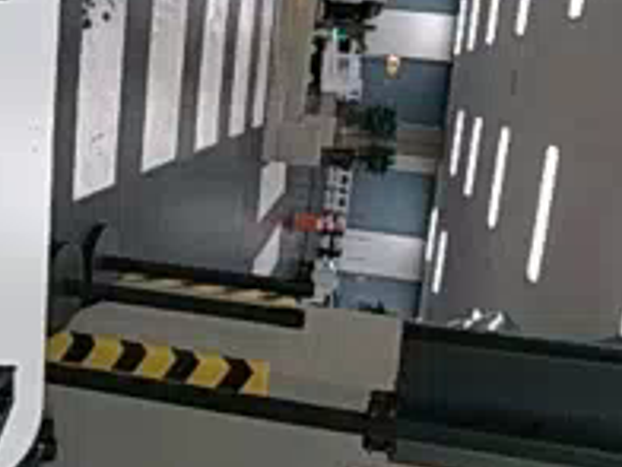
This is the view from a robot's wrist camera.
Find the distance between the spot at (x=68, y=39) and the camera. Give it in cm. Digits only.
221.6

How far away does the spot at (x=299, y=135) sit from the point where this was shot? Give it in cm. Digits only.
677.7

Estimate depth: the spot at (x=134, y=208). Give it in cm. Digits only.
314.9

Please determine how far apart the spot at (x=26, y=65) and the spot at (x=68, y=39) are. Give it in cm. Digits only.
182.6

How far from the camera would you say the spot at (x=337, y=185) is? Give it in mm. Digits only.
13287

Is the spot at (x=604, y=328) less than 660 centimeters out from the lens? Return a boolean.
true

